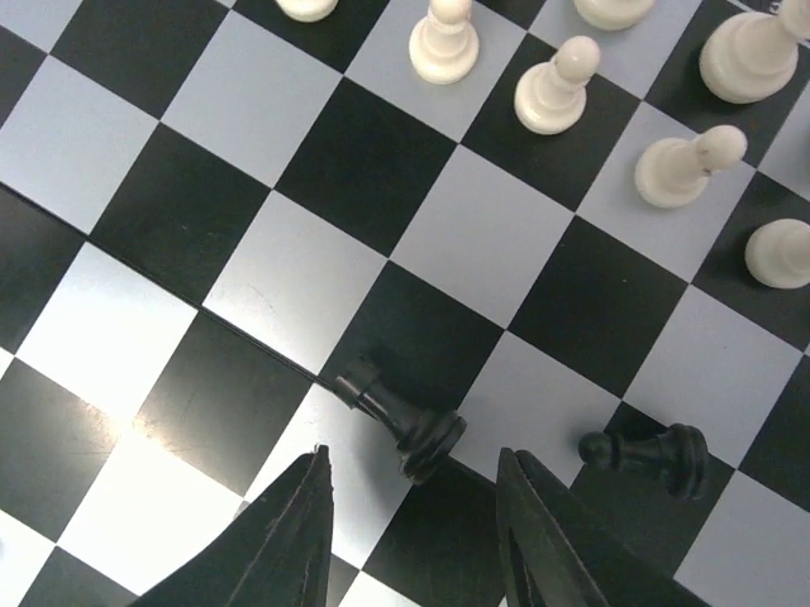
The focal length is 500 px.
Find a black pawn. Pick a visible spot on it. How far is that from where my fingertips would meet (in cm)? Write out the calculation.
Where the fingertips would meet: pixel (414, 477), depth ~ 9.6 cm
Black pawn: pixel (425, 433), depth ~ 10.2 cm
Forward = object depth - fingertip depth = 10.2 - 9.6 = 0.6 cm
Right of the fingertips ~ 0.3 cm
Down from the fingertips ~ -0.7 cm
Distance = sqrt(forward**2 + right**2 + down**2) = sqrt(0.6**2 + 0.3**2 + (-0.7)**2) = 1.0 cm
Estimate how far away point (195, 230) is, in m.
0.12
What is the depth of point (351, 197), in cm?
11.5
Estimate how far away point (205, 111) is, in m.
0.12
